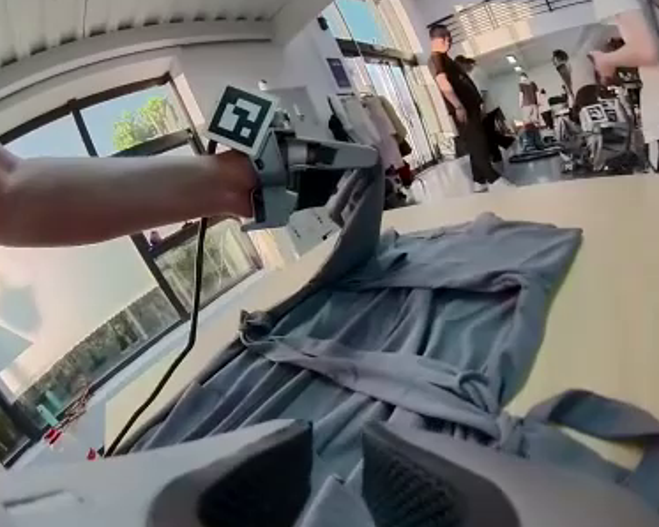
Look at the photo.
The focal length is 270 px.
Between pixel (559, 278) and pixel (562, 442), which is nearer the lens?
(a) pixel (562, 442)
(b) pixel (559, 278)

a

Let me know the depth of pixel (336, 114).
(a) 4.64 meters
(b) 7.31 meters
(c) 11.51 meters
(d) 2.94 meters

d

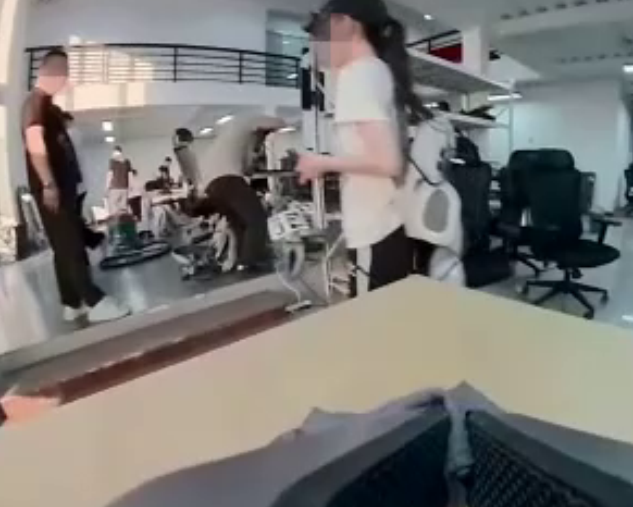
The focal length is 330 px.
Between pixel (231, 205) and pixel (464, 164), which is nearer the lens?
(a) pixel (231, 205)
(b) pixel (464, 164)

b

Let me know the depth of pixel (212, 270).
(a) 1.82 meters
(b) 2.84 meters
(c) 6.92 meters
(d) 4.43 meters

b

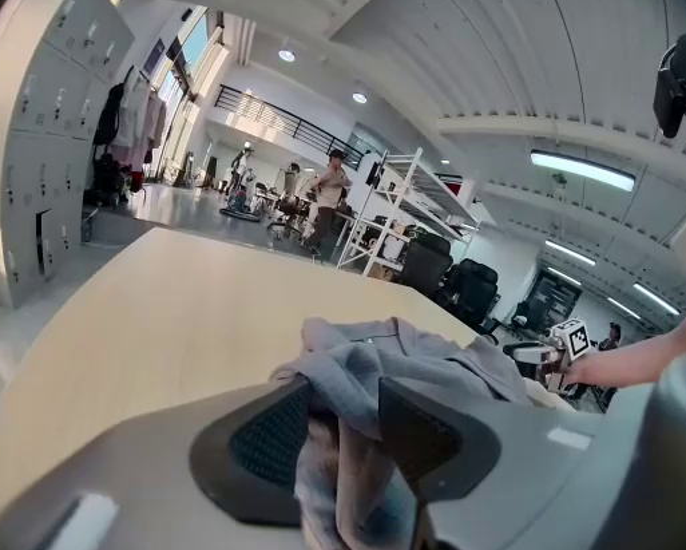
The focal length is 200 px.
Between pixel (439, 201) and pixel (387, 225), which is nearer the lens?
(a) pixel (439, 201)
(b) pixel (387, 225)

b

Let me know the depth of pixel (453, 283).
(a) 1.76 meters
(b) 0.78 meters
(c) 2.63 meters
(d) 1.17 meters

c

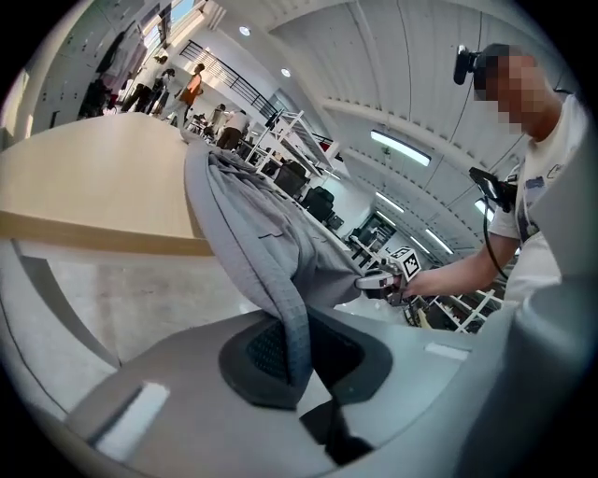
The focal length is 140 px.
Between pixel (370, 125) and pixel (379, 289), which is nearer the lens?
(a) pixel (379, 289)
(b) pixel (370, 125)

a

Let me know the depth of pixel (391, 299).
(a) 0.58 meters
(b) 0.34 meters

b

